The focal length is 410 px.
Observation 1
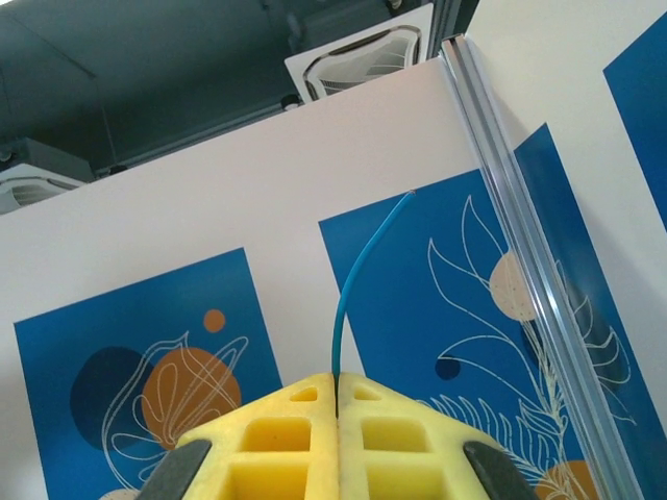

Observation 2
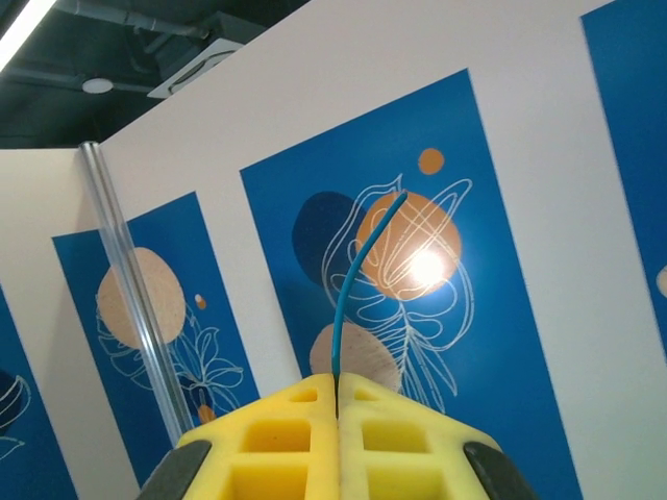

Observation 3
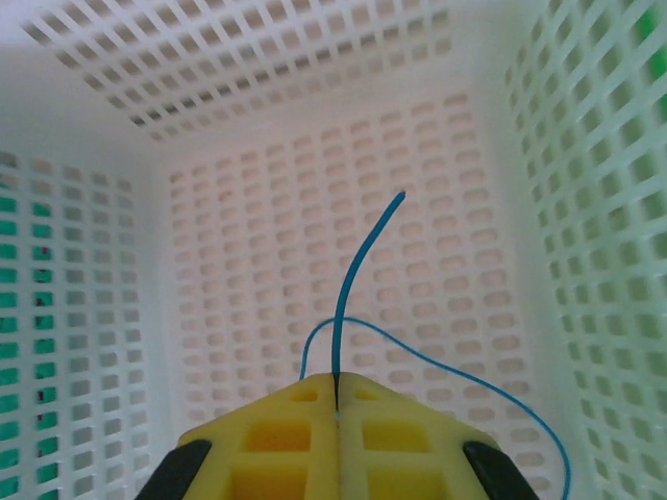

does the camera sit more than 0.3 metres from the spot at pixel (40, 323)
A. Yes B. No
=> B.
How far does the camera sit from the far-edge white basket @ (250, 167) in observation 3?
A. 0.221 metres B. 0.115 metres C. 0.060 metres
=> A.
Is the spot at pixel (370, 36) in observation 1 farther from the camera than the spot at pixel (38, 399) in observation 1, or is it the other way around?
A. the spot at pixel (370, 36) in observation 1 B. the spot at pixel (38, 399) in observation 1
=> A.
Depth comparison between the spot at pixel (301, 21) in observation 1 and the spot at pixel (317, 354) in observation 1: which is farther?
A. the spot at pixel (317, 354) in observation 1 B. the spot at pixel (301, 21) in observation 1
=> B.
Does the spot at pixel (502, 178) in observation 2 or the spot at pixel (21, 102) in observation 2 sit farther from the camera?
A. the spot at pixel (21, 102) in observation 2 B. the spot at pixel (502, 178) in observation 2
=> A.
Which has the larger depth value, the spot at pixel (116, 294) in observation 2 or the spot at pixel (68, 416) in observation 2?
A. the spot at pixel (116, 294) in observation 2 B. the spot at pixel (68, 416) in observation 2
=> A.
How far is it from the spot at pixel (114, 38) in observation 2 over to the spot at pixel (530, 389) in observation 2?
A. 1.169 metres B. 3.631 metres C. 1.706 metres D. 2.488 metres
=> B.
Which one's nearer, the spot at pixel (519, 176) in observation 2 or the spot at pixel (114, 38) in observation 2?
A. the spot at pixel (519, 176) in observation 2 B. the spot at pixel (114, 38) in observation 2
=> A.
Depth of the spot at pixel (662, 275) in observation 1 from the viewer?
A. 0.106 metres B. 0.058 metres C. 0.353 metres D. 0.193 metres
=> C.
